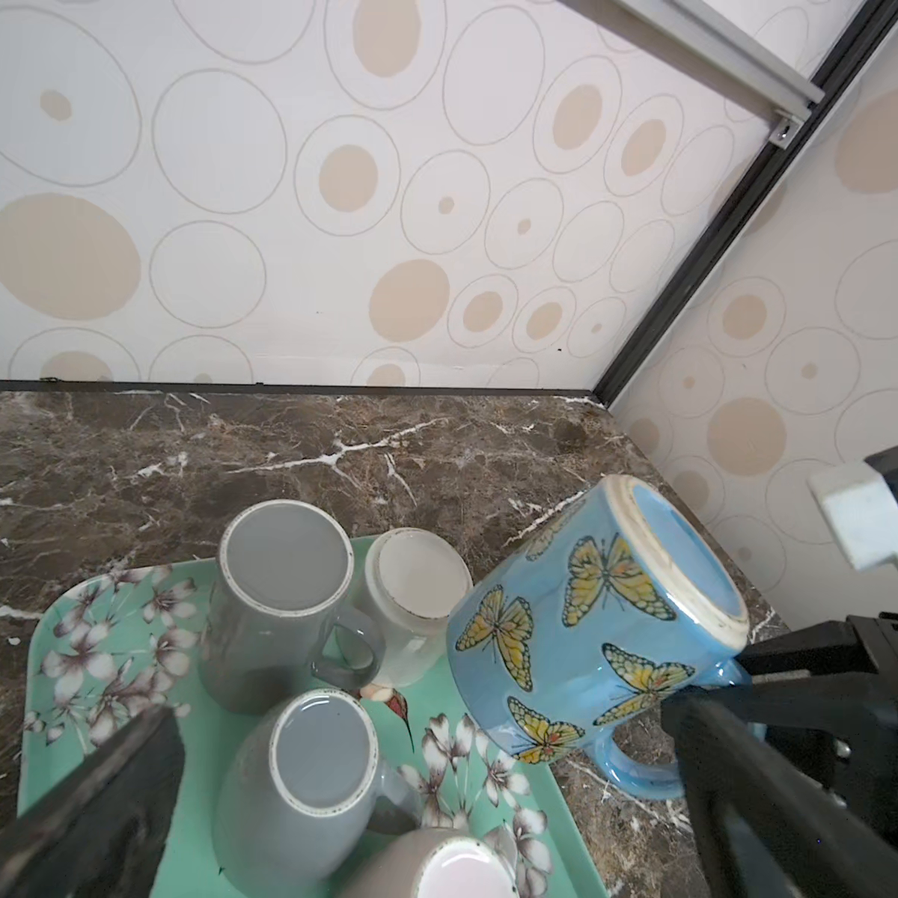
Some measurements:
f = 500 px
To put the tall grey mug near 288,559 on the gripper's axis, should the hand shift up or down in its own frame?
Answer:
In the tool frame, the vertical direction toward the tall grey mug near 288,559 is down.
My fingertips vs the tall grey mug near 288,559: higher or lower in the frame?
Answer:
The fingertips are lower in the frame.
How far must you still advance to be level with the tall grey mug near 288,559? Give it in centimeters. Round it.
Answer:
The tall grey mug near 288,559 lies ahead of the gripper tips, along the gripper axis, by 17 centimeters.
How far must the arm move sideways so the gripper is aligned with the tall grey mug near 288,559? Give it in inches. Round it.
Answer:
Taken left-right from the claw, the tall grey mug near 288,559 is located 3 inches to the left.
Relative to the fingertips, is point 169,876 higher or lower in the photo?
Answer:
Point 169,876 is lower in the photo.
